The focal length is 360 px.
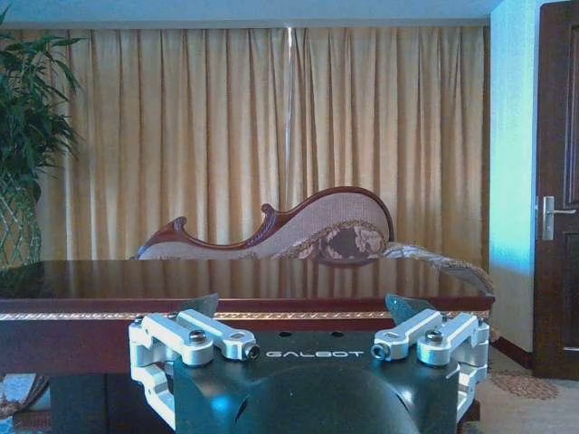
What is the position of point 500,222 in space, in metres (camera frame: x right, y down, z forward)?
(1.388, 0.021, 2.272)

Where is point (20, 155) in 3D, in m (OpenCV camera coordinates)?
(-1.597, -0.384, 2.108)

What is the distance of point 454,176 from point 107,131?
9.130 feet

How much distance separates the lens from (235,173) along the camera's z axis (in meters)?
2.793

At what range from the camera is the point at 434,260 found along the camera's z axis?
150.4 centimetres

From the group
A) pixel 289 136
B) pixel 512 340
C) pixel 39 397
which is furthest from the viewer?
pixel 289 136

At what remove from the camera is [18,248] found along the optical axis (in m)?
2.149

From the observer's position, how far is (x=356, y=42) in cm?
278.1

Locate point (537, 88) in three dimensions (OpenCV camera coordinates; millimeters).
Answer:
(1371, -717, 1911)

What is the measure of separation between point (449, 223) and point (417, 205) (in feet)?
0.955

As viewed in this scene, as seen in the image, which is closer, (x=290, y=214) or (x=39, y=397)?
(x=39, y=397)

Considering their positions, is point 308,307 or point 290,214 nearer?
point 308,307

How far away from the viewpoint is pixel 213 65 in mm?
2756

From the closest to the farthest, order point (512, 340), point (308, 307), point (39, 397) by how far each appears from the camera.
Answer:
1. point (308, 307)
2. point (39, 397)
3. point (512, 340)

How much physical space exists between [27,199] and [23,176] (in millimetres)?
157

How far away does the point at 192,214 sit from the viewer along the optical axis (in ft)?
9.180

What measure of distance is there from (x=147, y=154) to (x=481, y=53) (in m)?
2.748

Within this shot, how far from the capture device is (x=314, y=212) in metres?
2.252

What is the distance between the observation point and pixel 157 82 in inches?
108.74

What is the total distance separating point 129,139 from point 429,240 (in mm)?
2508

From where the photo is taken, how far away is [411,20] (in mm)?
2632

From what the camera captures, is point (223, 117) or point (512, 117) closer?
point (512, 117)

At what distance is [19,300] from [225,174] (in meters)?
2.163
